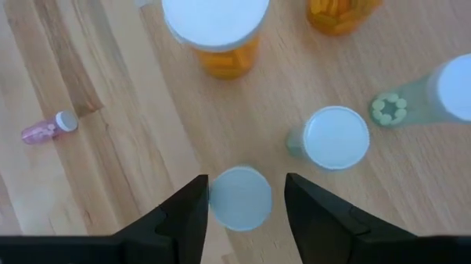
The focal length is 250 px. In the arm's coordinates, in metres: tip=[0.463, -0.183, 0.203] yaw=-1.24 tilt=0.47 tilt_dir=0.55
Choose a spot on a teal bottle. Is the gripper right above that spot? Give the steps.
Teal bottle: pixel (239, 198)
Where the gripper would land: (249, 184)
Offset right in the picture ≈ -0.004 m
Offset up in the picture ≈ -0.005 m
Picture right, in the arm's axes = (cos(yaw), sin(yaw)) = (cos(-1.24), sin(-1.24)) = (0.325, -0.946)
Picture up, in the arm's axes = (-sin(yaw), cos(yaw)) = (0.946, 0.325)
Move = offset right × picture right + offset up × picture up = -0.004 × (0.325, -0.946) + (-0.005) × (0.946, 0.325) = (-0.006, 0.002) m
Target = tip + move = (0.463, -0.183) + (-0.006, 0.002) = (0.457, -0.181) m
Distance to move = √((-0.006)² + 0.002²) = 0.006 m
Lined up (within 0.02 m)? 0.006 < 0.02, so yes
